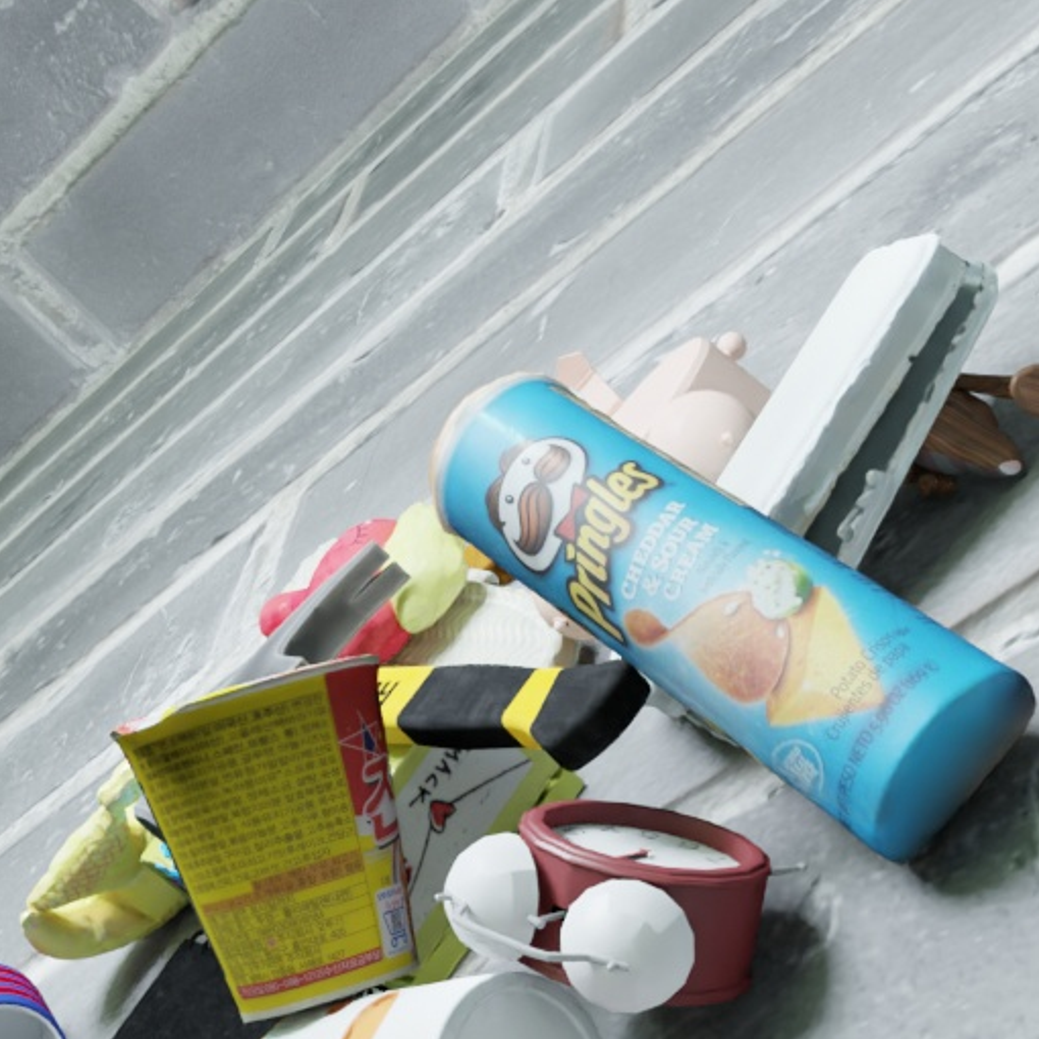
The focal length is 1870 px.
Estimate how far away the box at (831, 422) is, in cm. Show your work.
Opposite edges: (935, 235), (763, 516)
True span parallel to the image plane ≈ 12.9 cm
Apparent span = √((935 - 763)² + (516 - 235)²) = 329 px
Distance from the camera = focal length · true span / apparent span = 1870 · 12.9 / 329 = 73.3 cm
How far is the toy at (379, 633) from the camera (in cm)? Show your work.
Opposite edges: (259, 630), (489, 561)
True span parallel to the image plane ≈ 12.1 cm
Apparent span = √((489 - 259)² + (630 - 561)²) = 240 px
Distance from the camera = focal length · true span / apparent span = 1870 · 12.1 / 240 = 94.3 cm
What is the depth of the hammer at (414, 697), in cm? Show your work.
Opposite edges: (293, 615), (623, 733)
True span parallel to the image plane ≈ 14.2 cm
Apparent span = √((623 - 293)² + (733 - 615)²) = 350 px
Distance from the camera = focal length · true span / apparent span = 1870 · 14.2 / 350 = 75.9 cm
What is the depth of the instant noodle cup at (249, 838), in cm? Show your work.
Opposite edges: (242, 683), (346, 996)
True span parallel to the image plane ≈ 11.8 cm
Apparent span = √((346 - 242)² + (996 - 683)²) = 330 px
Distance from the camera = focal length · true span / apparent span = 1870 · 11.8 / 330 = 66.9 cm
